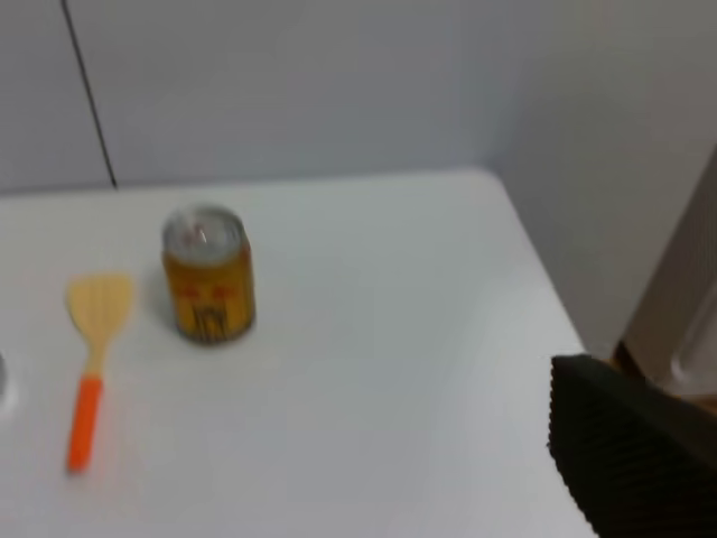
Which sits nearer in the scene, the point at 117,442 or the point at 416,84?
the point at 117,442

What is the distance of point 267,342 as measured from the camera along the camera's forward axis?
0.520m

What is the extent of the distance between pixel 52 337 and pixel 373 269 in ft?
0.840

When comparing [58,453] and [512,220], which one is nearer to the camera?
[58,453]

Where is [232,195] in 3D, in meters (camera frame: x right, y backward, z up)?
(-0.121, -0.645, 0.070)

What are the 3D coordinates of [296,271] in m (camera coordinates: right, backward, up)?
(-0.055, -0.577, -0.002)

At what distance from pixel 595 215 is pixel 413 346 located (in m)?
0.341

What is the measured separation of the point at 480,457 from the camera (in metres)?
0.463

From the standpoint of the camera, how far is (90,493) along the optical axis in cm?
42.6

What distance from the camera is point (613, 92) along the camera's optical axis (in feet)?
2.140

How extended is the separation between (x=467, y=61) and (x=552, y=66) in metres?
0.081

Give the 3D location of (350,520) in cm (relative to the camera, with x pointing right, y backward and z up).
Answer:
(-0.7, -42.5, -15.5)

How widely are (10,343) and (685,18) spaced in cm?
62.0

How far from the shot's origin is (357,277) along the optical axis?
1.894 feet

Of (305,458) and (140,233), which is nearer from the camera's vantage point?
(305,458)

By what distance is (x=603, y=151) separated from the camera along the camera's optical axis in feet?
2.295

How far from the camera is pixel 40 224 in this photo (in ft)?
1.964

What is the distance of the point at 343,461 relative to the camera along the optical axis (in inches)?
17.85

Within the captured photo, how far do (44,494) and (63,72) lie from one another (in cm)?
32.9

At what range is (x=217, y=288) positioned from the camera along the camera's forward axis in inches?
18.60

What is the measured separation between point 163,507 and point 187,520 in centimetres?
1.8
